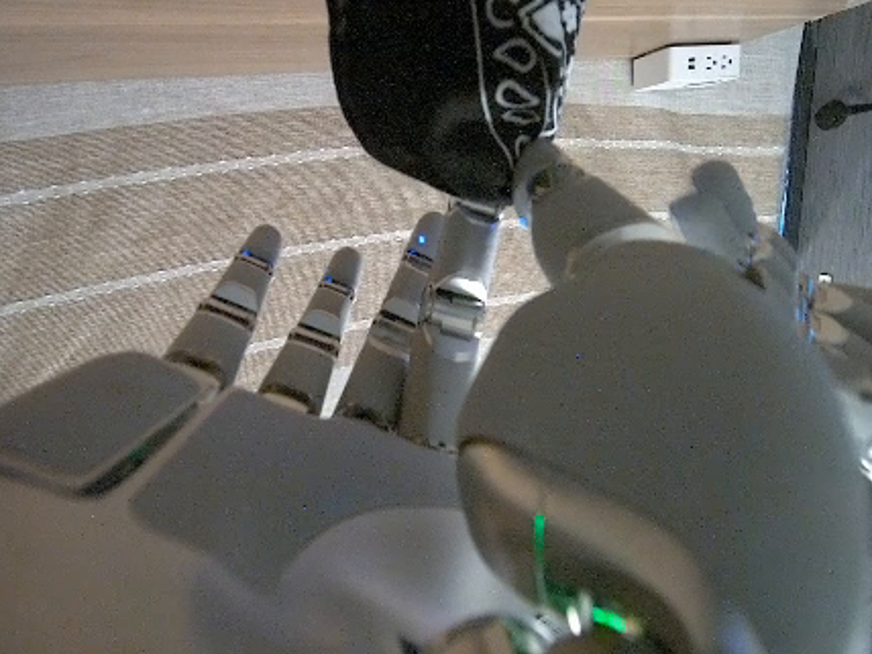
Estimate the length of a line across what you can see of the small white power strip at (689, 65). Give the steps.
True span ~ 16.1 cm
Endpoints: (629, 70), (741, 61)
Span in pixels = sqrt((741 - 629)**2 + (70 - 61)**2) = 112 px
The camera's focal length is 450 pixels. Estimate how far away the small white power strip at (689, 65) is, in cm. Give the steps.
Depth = focal length * true span / span in pixels = 450 * 16.1 / 112 = 64.7 cm
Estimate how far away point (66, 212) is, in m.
0.51
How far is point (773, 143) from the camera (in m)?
0.79
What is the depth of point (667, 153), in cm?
75.2
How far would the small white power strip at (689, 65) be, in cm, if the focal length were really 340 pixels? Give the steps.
Depth = focal length * true span / span in pixels = 340 * 16.1 / 112 = 48.9 cm
